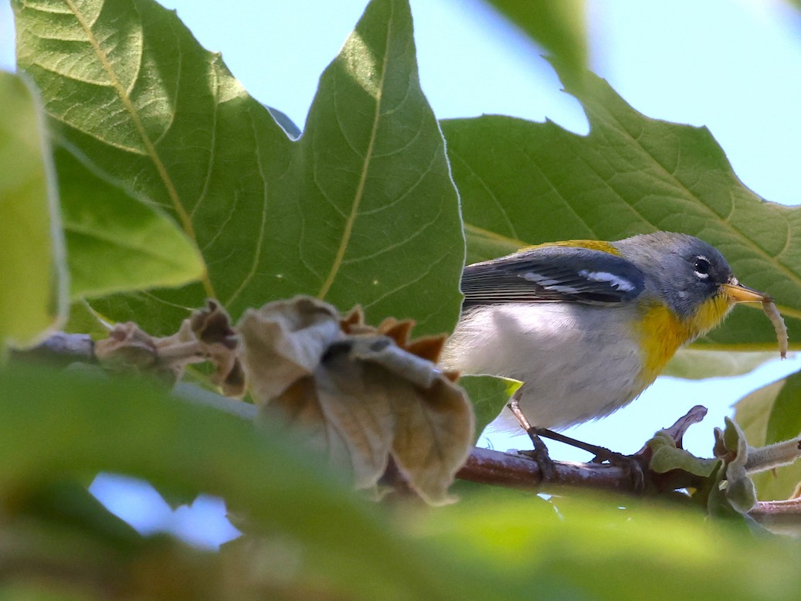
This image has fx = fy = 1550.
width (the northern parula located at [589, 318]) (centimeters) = 4
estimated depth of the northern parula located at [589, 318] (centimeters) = 37
